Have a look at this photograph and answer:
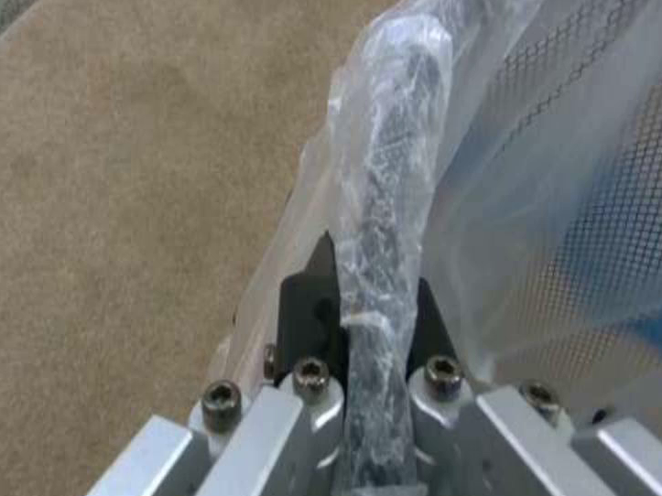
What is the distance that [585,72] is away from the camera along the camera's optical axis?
0.165 metres

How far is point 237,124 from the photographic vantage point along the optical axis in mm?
504

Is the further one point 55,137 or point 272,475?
point 55,137

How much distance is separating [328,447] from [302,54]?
0.519 metres

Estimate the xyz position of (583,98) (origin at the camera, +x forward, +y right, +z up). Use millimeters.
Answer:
(172, 94, 42)

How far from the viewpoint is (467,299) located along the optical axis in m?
0.242

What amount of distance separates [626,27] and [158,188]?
1.329 feet

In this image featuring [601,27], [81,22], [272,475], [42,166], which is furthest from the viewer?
[81,22]

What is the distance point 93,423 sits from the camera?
355mm

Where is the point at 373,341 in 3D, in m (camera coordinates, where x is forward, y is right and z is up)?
(0.101, 0.009, -0.016)

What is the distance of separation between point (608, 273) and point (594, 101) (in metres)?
0.071

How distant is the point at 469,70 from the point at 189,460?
10.3 centimetres

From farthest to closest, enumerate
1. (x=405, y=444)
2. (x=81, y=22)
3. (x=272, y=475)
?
(x=81, y=22)
(x=405, y=444)
(x=272, y=475)

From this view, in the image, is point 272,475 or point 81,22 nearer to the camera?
point 272,475

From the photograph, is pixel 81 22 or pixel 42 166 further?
pixel 81 22

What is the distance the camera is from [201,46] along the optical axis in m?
0.538

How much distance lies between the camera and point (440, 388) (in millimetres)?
97

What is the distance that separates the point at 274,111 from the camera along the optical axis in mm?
522

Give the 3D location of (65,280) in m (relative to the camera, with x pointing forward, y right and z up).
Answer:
(0.396, -0.245, -0.022)

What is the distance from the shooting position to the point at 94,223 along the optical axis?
1.388 feet

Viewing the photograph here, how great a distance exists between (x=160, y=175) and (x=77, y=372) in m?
0.169

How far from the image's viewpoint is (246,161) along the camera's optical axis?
487mm

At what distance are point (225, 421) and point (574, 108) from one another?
0.157m
